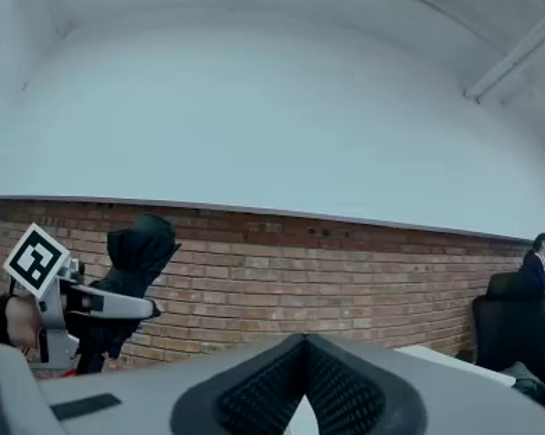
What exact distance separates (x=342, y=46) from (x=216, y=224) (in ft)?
4.76

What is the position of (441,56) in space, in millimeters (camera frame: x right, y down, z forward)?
(1397, -1457, 1217)

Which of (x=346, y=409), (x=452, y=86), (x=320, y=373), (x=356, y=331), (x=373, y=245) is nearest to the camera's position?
(x=346, y=409)

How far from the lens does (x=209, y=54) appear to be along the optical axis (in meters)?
1.12

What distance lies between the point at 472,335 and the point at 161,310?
1796mm

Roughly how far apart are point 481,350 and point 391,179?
114.7cm

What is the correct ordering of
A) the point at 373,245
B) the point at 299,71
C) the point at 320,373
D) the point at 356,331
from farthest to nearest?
the point at 299,71 > the point at 373,245 > the point at 356,331 > the point at 320,373

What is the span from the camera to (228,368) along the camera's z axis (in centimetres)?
7.3

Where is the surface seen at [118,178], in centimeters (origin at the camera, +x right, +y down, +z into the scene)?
(-74.5, -18.9, 93.0)

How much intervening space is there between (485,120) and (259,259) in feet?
7.01

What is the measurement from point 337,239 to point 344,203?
19.8 cm

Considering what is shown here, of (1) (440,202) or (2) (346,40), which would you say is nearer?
(1) (440,202)

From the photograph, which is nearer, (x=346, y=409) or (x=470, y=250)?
(x=346, y=409)

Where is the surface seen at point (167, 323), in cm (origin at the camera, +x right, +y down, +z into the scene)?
(-49.2, 47.1, 87.4)

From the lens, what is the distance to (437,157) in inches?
39.80

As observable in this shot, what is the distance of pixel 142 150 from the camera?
963 millimetres

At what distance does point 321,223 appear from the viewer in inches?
40.33

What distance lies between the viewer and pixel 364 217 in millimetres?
904

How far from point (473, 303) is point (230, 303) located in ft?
4.61

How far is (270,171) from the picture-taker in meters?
0.94

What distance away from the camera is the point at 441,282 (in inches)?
37.54

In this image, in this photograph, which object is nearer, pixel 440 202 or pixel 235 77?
pixel 440 202

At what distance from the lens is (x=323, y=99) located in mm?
1060
